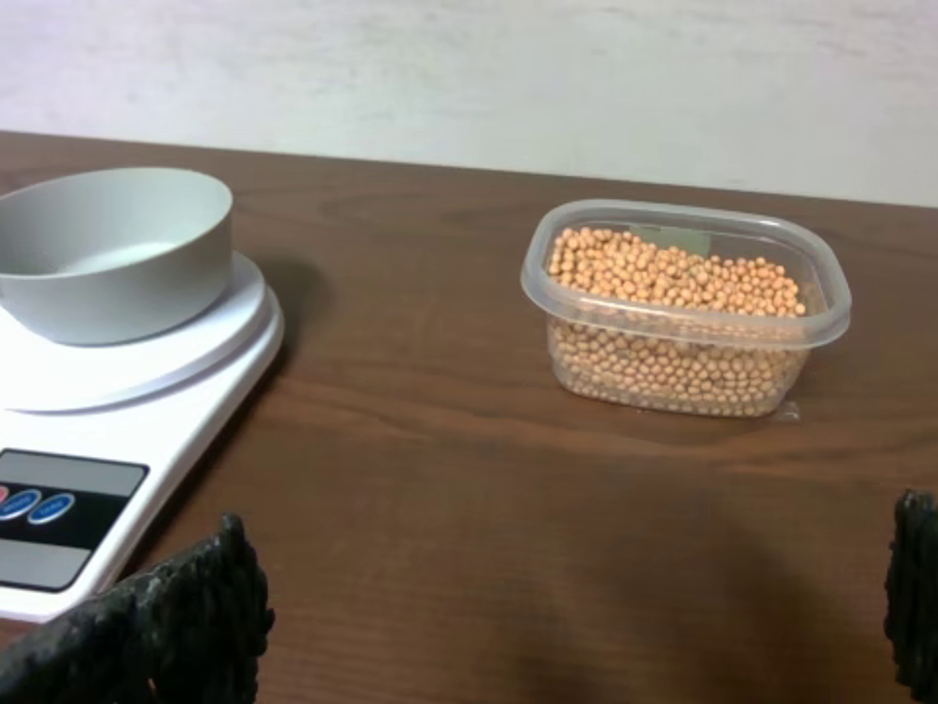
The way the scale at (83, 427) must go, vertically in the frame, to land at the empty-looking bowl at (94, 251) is up.
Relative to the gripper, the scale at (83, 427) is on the left.
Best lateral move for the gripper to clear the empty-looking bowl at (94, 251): right.
